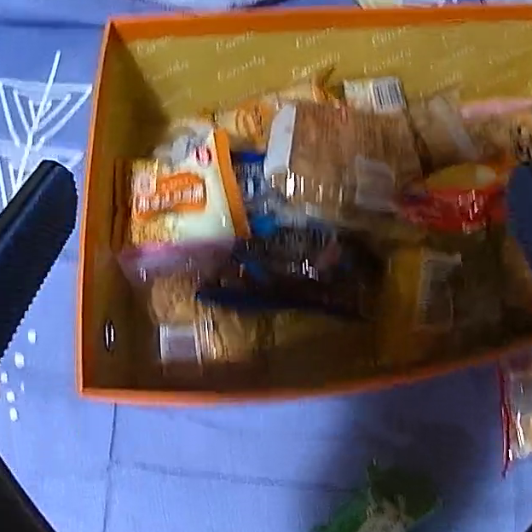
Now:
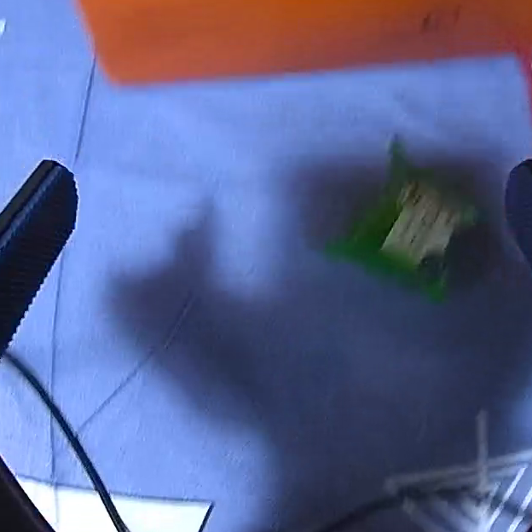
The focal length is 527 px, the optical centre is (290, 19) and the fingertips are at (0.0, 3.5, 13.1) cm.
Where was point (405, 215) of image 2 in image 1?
[370, 521]
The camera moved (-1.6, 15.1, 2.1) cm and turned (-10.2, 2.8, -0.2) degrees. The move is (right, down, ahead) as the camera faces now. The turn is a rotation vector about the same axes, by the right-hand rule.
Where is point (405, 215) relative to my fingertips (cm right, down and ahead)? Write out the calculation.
Match in image 1: (370, 521)
Lens distortion: too large to triangulate
Depth ≈ 20.5 cm
Right of the camera ≈ 4.8 cm
Down from the camera ≈ 8.1 cm
From the fingertips = (right, down, depth) - fingertips = (4.8, 8.1, 20.5) - (0.0, 3.5, 13.1) = (4.8, 4.6, 7.4) cm
Between the fingers? no
